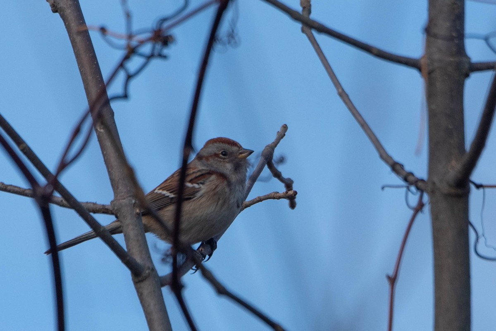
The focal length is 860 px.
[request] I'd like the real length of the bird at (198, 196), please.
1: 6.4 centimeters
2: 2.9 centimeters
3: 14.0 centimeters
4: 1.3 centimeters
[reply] 3
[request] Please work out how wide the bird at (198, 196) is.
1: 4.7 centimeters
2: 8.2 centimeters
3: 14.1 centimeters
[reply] 1
